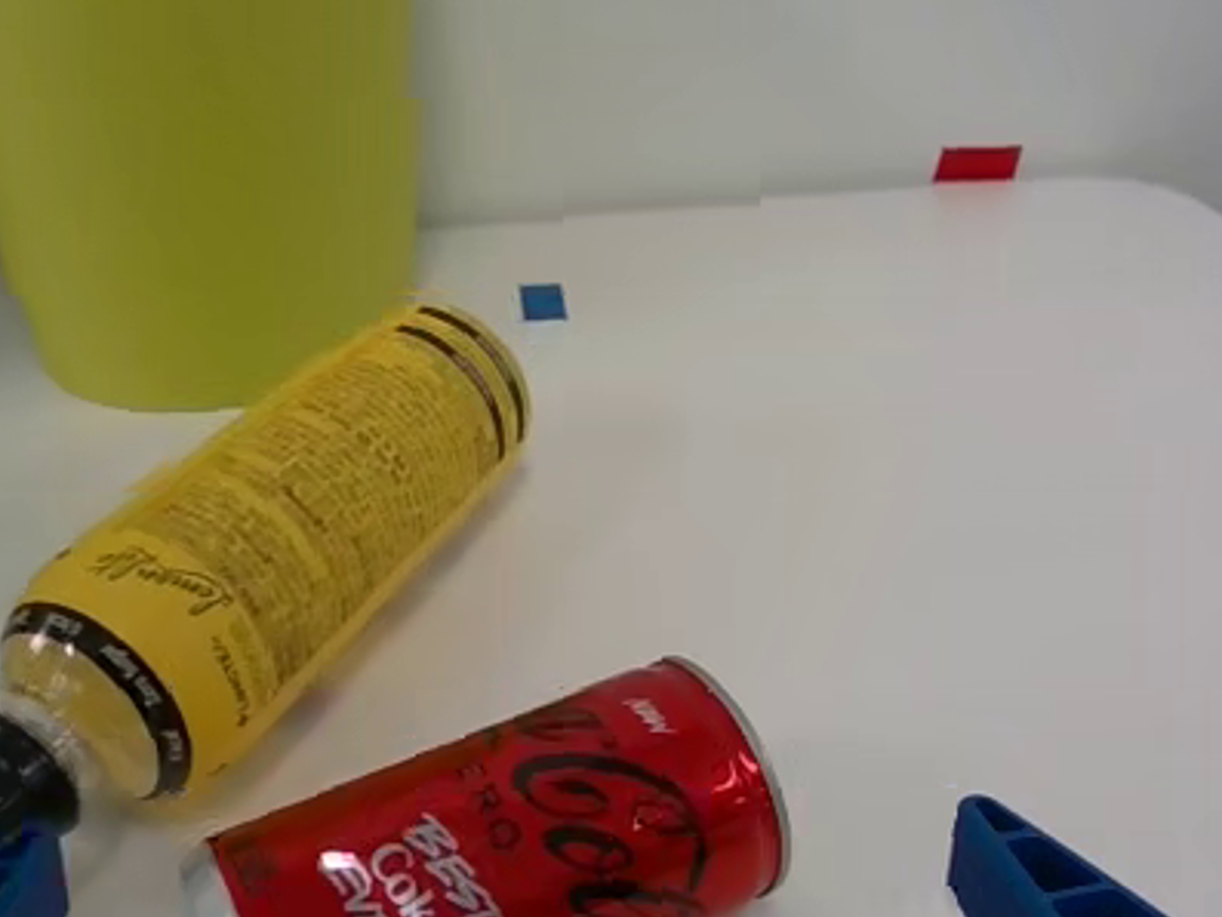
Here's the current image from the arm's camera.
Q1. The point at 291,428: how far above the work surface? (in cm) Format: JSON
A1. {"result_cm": 6.5}

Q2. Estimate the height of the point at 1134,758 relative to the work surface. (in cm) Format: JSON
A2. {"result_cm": 0.0}

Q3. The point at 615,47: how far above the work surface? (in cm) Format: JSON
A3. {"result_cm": 8.2}

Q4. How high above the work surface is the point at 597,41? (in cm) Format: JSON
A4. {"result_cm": 8.5}

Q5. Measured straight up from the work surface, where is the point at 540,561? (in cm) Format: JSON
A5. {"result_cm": 0.0}

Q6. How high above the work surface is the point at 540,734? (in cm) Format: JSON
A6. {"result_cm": 5.4}

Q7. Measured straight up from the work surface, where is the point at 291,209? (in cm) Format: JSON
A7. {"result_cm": 7.2}

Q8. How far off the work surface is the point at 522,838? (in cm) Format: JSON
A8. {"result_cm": 5.0}

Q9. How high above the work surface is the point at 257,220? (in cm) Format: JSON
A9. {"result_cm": 7.0}

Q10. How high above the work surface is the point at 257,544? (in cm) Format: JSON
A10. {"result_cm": 5.7}

